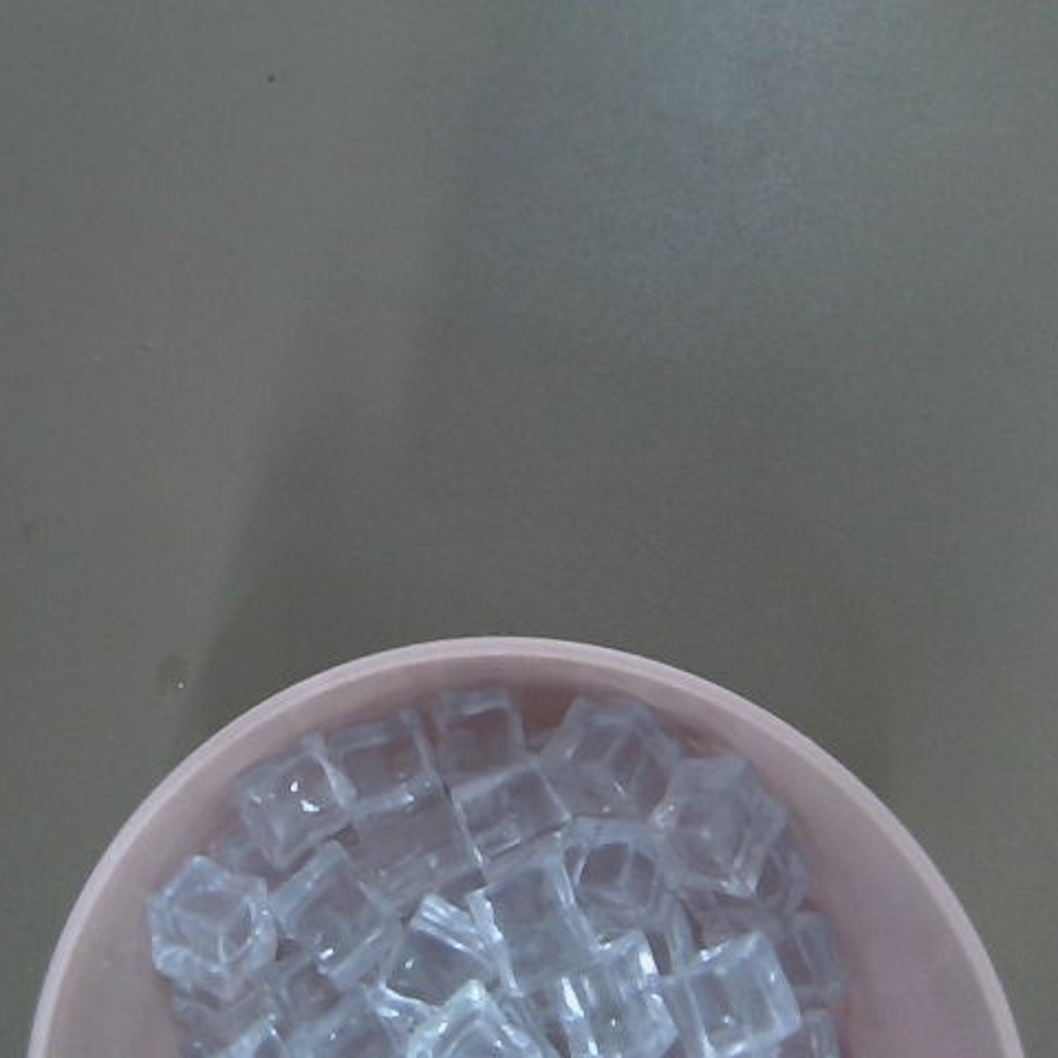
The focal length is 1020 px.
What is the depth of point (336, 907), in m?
0.25
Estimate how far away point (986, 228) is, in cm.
30.8
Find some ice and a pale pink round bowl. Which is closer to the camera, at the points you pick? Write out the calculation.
Ice: pixel (210, 920), depth ≈ 25.0 cm
Pale pink round bowl: pixel (924, 992), depth ≈ 21.8 cm
Depths: 21.8 < 25.0
Closer: pale pink round bowl
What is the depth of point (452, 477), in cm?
31.6
